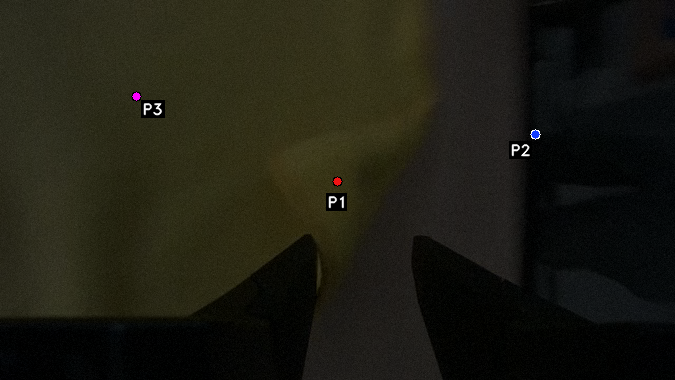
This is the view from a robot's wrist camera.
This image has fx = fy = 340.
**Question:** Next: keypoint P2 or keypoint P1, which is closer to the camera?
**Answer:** keypoint P1

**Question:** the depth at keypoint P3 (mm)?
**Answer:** about 111 mm

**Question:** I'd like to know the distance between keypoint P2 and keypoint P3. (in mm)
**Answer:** about 221 mm

